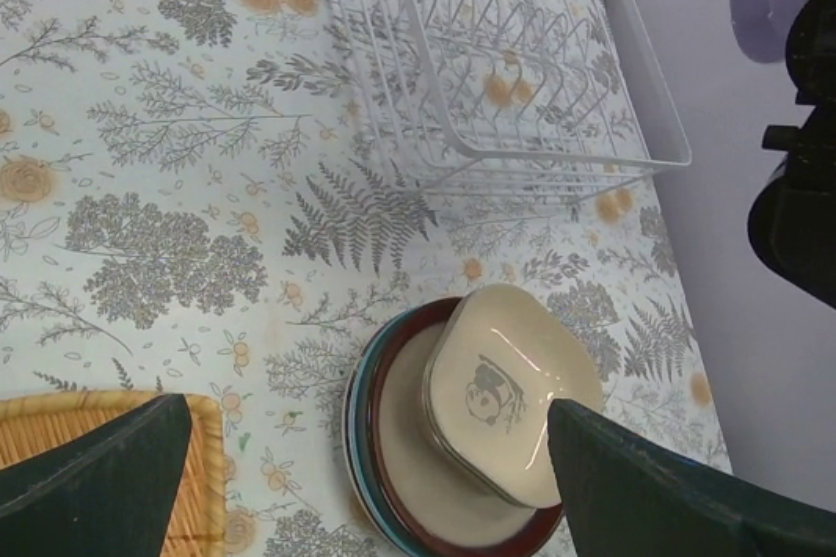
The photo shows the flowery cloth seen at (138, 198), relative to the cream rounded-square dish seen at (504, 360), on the left.
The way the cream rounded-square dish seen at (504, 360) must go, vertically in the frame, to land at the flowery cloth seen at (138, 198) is up.
